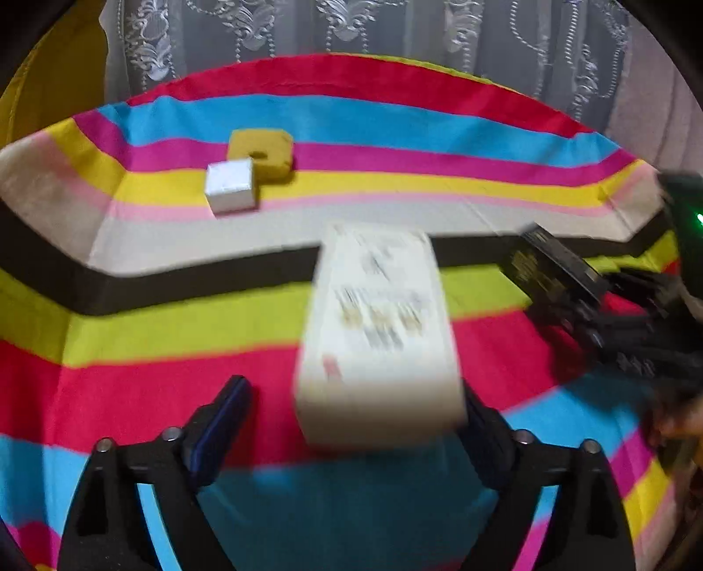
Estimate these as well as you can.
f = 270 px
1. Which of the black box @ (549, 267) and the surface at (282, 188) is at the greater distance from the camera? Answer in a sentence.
The surface at (282, 188) is deeper.
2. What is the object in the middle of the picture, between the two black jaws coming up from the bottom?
It is a white box with some printing on it.
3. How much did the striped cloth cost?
I can't tell what the striped cloth cost from the photo.
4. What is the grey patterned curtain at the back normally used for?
A curtain is normally used to cover a window or doorway for privacy or to block light.
